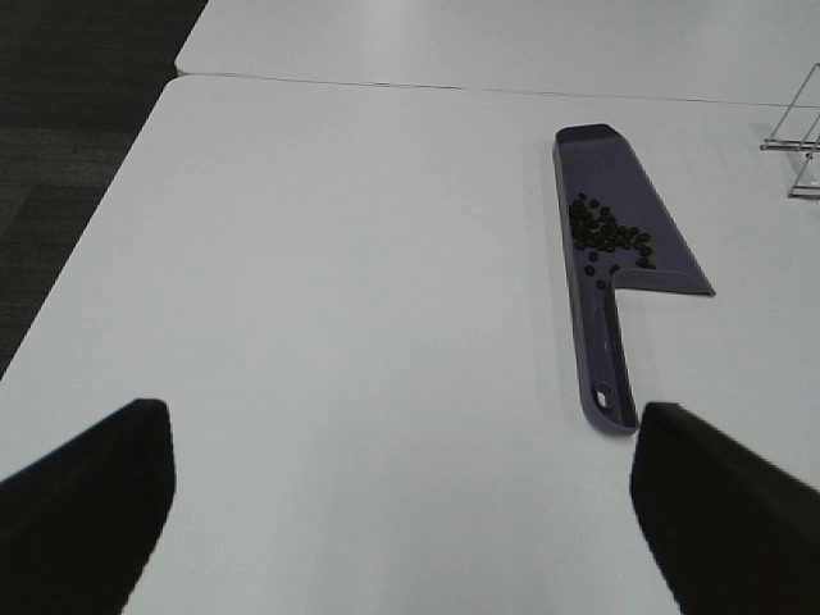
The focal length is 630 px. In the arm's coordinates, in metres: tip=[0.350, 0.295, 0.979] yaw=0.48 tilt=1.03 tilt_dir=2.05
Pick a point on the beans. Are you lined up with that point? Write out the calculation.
Beans: pixel (611, 236)
Spot straight below the gripper: below the picture
Offset right in the picture ≈ 0.176 m
Offset up in the picture ≈ 0.299 m
Picture right, in the arm's axes = (cos(yaw), sin(yaw)) = (cos(0.48), sin(0.48)) = (0.887, 0.462)
Picture up, in the arm's axes = (-sin(yaw), cos(yaw)) = (-0.462, 0.887)
Move = offset right * picture right + offset up * picture up = 0.176 * (0.887, 0.462) + 0.299 * (-0.462, 0.887) = (0.018, 0.347) m
Target = tip + move = (0.350, 0.295) + (0.018, 0.347) = (0.368, 0.642) m
Distance to move = sqrt(0.018^2 + 0.347^2) = 0.347 m
Lined up (within 0.02 m)? 0.347 >= 0.02, so no
